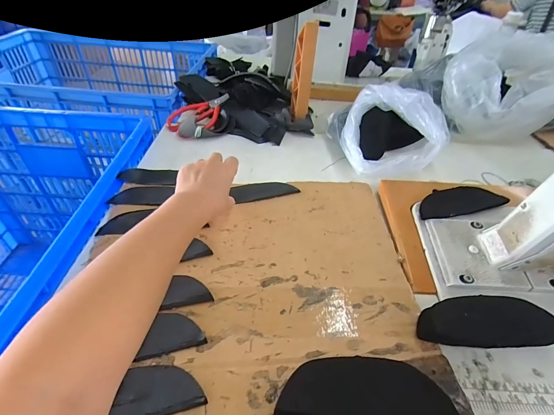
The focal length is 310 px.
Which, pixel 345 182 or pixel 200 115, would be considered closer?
pixel 345 182

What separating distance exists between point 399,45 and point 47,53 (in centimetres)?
186.6

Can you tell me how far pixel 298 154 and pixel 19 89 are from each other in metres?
0.667

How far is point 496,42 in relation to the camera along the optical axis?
657mm

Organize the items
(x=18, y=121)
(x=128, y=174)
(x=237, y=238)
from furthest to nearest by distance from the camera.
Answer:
(x=18, y=121) > (x=128, y=174) > (x=237, y=238)

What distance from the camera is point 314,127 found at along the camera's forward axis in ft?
2.181

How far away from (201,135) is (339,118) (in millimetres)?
270

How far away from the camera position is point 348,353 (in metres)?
0.312

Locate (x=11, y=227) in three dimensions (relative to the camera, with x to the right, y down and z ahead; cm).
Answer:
(-70.9, 5.3, 82.3)

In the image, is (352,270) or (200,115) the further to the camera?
(200,115)

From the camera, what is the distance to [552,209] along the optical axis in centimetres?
32.3

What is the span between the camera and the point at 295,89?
64.8 cm

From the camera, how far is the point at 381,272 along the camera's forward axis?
1.263ft

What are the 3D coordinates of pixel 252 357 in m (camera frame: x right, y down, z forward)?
(-0.024, 0.149, 0.304)

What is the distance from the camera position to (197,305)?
0.342m

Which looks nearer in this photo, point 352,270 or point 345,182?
point 352,270

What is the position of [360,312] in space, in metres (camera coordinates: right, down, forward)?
(0.094, 0.118, 0.348)

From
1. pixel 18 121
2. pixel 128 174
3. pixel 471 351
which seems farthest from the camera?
pixel 18 121

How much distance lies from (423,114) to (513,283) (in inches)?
10.36

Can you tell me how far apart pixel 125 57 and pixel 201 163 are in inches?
37.59

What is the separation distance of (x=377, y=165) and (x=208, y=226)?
11.34 inches

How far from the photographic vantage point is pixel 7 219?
80.7cm

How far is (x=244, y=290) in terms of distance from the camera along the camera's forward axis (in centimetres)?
35.8
